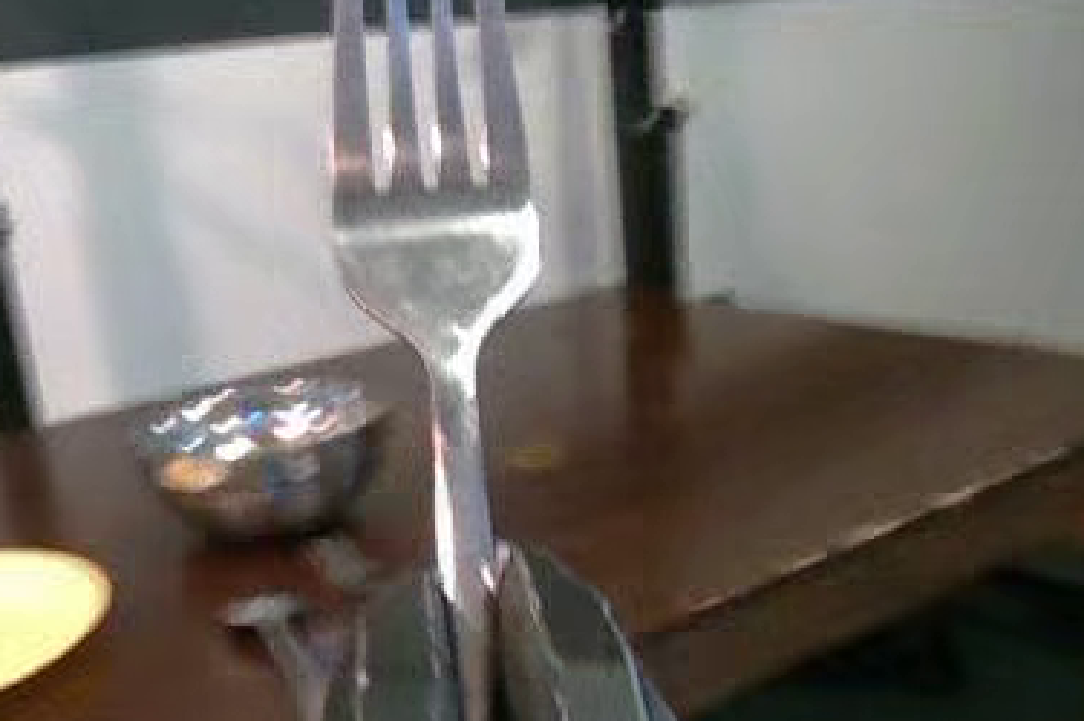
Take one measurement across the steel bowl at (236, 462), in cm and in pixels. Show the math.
Real span ≈ 13.5 cm
Edges: (149, 473), (381, 444)
Span in pixels = sqrt((381 - 149)^2 + (473 - 444)^2) = 234 px
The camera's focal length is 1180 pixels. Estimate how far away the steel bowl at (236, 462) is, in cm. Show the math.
Distance = focal length * real span / span in pixels = 1180 * 13.5 / 234 = 68.1 cm
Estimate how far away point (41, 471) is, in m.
0.86
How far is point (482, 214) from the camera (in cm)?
13.4
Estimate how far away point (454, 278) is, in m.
0.13
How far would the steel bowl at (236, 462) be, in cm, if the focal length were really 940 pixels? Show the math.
Distance = focal length * real span / span in pixels = 940 * 13.5 / 234 = 54.2 cm
